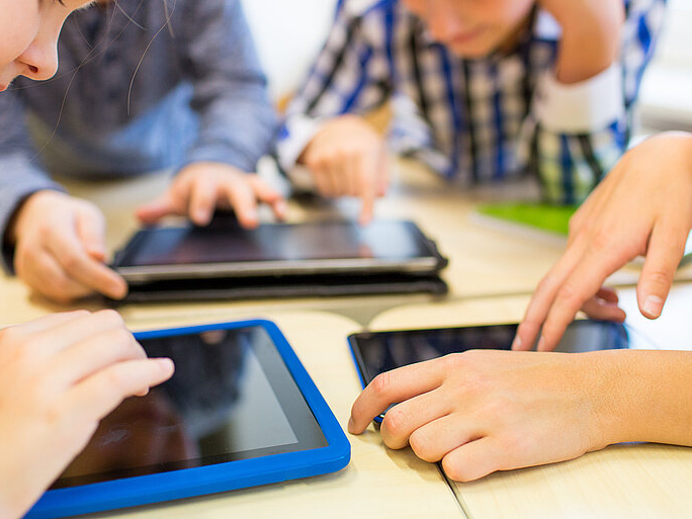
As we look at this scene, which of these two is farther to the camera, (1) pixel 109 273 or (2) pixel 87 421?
(1) pixel 109 273

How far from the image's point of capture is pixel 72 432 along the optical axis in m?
0.31

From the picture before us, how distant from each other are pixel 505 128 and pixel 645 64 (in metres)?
0.22

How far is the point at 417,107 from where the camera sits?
3.77 feet

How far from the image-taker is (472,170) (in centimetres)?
110

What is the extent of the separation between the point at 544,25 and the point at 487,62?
0.10 meters

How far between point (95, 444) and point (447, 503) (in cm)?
19

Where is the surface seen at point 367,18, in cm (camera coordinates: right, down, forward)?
(3, -37, 106)

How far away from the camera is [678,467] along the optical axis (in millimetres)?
376

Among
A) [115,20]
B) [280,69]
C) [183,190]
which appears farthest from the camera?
[280,69]

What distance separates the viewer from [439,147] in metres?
1.18

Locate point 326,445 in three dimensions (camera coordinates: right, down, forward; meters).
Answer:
(-0.01, 0.10, 0.37)

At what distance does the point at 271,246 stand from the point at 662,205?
1.15 ft

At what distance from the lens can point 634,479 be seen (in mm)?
367

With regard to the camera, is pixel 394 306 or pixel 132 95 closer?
pixel 394 306

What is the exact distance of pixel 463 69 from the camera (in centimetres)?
104

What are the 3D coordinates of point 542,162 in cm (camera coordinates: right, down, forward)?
(26, -13, 90)

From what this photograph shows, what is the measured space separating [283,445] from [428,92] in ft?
2.71

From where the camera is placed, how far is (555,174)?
88 centimetres

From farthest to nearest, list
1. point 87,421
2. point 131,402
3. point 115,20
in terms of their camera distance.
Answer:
point 115,20
point 131,402
point 87,421

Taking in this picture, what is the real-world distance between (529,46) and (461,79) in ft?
0.38

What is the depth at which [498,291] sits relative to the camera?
2.10 feet
